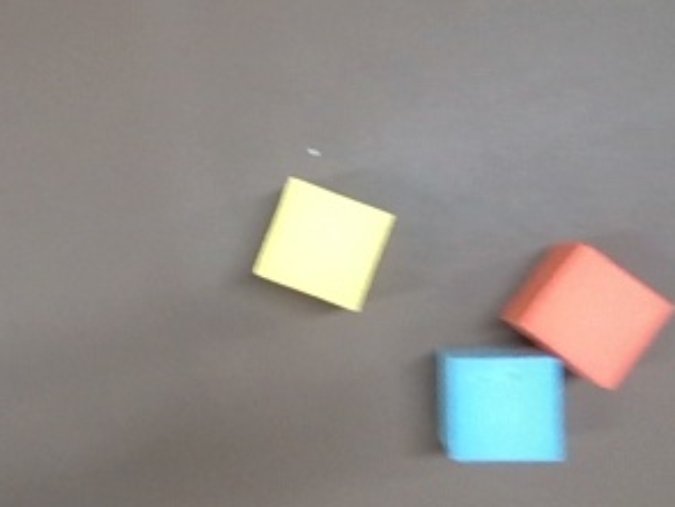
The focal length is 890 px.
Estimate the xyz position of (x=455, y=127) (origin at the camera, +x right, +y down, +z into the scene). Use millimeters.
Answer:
(74, -81, 570)

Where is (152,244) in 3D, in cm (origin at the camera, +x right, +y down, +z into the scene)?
(-12.0, -0.6, 56.9)

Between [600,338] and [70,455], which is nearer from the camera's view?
[600,338]

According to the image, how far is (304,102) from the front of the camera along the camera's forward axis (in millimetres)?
569

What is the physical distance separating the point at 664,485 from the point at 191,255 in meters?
0.33

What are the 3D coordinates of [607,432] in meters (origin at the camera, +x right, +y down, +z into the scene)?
(0.168, 0.112, 0.571)

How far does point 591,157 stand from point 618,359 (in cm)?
13.4

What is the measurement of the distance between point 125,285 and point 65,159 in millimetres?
91

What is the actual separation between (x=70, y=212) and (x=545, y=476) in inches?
13.66

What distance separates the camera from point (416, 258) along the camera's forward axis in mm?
570

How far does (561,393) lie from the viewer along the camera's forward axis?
571mm

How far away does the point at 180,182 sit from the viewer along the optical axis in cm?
56.9

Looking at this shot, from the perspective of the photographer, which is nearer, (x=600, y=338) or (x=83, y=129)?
(x=600, y=338)

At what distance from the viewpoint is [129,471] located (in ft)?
1.87

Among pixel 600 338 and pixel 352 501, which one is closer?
pixel 600 338

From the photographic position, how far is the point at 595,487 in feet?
1.87

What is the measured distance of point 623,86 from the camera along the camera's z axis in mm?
571

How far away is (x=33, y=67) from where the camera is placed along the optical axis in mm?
568

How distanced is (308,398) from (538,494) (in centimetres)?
15.6

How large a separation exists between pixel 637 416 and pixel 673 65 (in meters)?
0.22

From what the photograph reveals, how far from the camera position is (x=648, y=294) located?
512 mm
